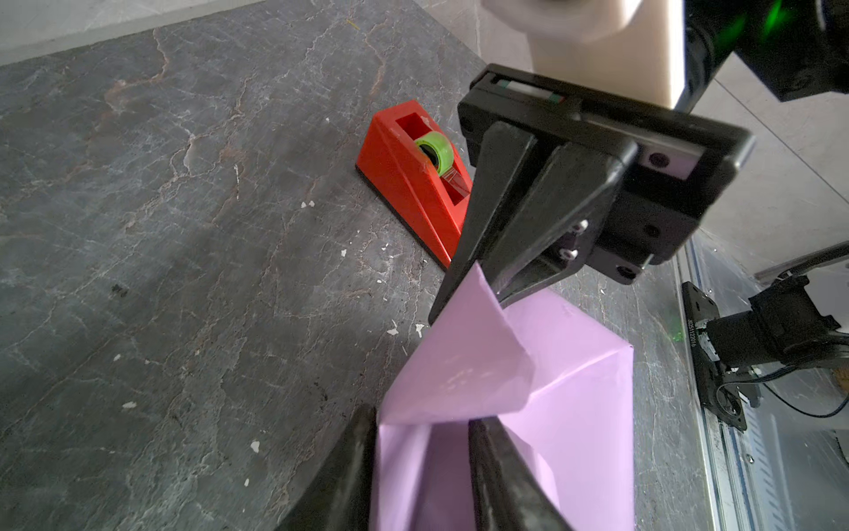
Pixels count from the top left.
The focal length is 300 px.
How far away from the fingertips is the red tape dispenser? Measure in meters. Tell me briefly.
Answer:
The red tape dispenser sits 0.203m from the gripper's fingertips.
